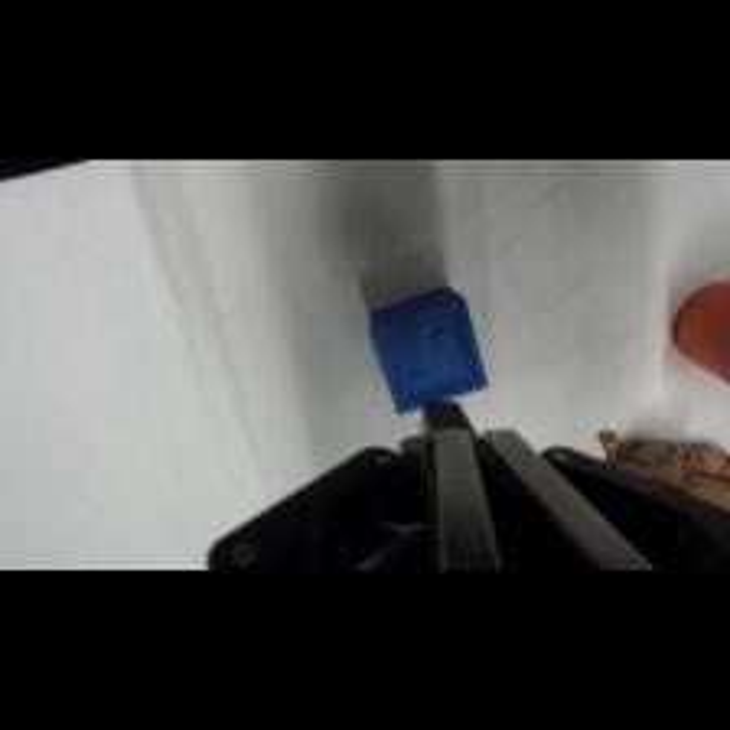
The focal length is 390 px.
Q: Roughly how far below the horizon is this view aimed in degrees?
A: 73
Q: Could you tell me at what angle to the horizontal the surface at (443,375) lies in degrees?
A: 3
